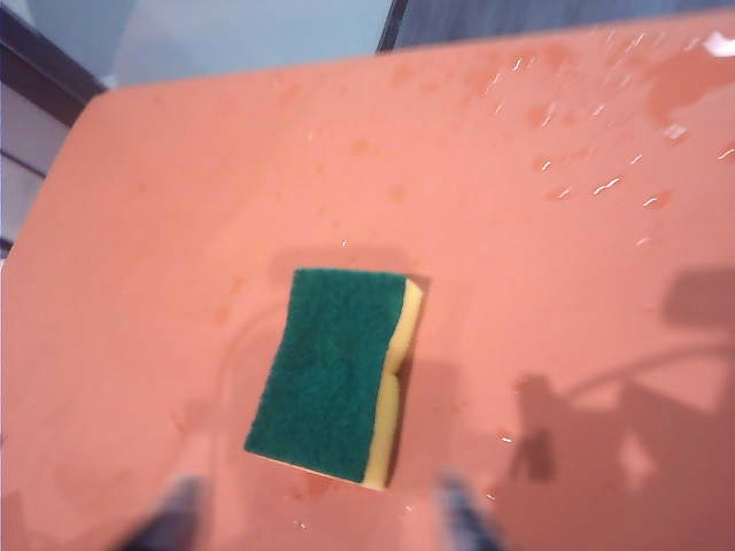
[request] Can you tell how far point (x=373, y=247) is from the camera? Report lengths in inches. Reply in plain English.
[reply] Point (x=373, y=247) is at a depth of 12.6 inches.
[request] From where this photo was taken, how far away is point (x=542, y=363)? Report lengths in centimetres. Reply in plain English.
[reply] Along the camera's viewing axis, point (x=542, y=363) is 25.1 centimetres out.
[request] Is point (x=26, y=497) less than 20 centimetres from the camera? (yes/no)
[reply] No.
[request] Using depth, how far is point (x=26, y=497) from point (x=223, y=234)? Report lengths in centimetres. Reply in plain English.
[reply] The 3D distance between point (x=26, y=497) and point (x=223, y=234) comes to 22.5 centimetres.
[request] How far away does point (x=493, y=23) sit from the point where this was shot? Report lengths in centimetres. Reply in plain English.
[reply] The camera sees point (x=493, y=23) at a depth of 125.9 centimetres.
